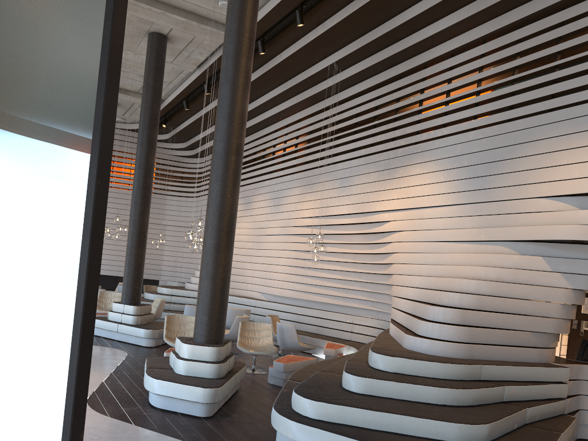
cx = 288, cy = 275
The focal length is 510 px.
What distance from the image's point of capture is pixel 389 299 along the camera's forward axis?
371 inches

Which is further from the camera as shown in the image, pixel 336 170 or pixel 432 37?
pixel 336 170

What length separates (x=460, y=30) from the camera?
7370 mm

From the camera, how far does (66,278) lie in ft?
4.40

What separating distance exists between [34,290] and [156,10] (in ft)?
29.7

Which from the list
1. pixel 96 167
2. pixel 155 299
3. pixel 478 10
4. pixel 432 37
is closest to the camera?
pixel 96 167

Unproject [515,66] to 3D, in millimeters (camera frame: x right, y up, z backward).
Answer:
(3027, 2775, -6743)

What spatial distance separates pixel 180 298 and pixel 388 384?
9.16 m

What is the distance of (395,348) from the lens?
5.80 metres

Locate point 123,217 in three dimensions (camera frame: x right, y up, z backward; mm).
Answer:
(-5728, 1999, -17642)

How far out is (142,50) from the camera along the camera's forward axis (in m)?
10.7

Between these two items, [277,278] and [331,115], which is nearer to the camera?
[331,115]

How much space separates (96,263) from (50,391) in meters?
0.36

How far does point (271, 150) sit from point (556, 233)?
8419 millimetres

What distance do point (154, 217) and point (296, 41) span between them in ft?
33.0

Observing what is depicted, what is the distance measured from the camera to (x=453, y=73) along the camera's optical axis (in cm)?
769

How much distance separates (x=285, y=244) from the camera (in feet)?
38.6

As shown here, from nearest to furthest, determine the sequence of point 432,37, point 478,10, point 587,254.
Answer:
point 587,254 → point 478,10 → point 432,37

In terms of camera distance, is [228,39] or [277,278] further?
[277,278]

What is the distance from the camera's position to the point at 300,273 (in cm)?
1134

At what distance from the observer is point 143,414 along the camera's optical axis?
5345 millimetres

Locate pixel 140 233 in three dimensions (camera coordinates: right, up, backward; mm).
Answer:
(-2861, 803, -9842)

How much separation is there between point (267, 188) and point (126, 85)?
4.79m
